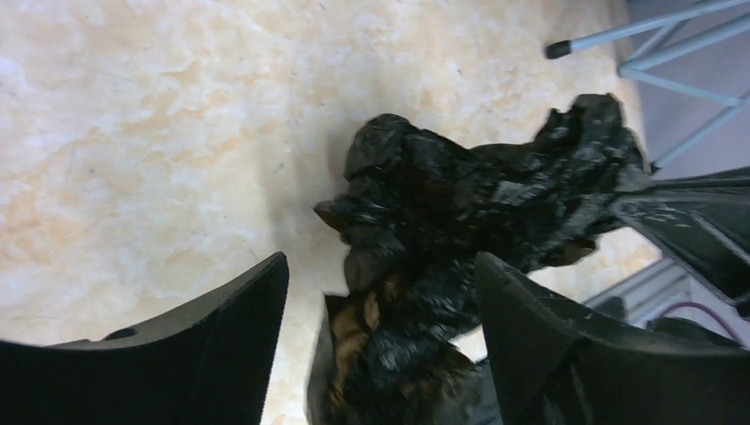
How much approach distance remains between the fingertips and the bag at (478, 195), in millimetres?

66

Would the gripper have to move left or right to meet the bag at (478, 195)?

right

